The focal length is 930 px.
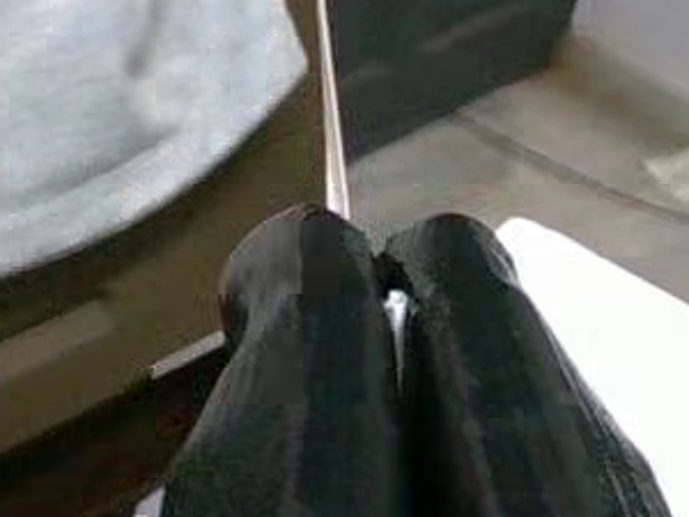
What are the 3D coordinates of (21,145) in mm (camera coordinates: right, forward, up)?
(-106, 300, 37)

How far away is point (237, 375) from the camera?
0.070 meters

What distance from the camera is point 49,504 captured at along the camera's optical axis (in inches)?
18.25

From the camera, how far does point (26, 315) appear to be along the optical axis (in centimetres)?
35.6

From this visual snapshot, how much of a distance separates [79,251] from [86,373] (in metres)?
0.066

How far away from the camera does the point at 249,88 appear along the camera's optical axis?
1.149 feet

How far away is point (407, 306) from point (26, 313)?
302mm

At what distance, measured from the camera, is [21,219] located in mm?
305

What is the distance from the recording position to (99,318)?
0.382 meters

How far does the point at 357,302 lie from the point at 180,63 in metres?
0.273

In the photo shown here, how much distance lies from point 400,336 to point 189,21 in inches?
10.87

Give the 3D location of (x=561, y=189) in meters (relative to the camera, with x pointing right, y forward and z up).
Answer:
(0.304, 1.331, 0.097)

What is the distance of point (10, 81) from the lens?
0.963 feet

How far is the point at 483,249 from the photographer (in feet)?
0.293

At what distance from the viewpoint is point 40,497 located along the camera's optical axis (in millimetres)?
463

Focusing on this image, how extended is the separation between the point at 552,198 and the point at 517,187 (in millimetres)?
50

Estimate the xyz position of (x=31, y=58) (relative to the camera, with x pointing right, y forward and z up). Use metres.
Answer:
(-0.102, 0.296, 0.065)
